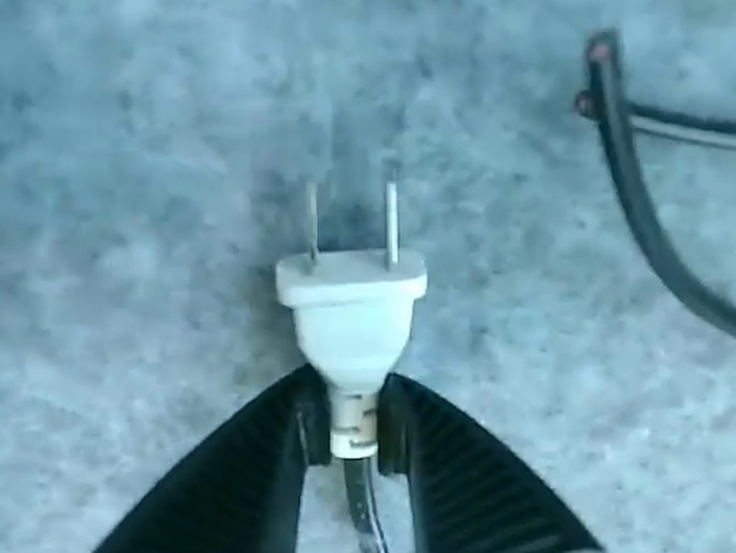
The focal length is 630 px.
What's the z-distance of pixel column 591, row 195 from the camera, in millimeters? 106 mm
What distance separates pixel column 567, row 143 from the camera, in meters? 0.101 m
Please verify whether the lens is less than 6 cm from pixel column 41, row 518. no
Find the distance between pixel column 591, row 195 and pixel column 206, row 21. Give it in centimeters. 6.7 cm
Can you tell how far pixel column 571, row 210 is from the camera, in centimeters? 10.7 cm
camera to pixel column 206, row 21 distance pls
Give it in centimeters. 9.3 cm
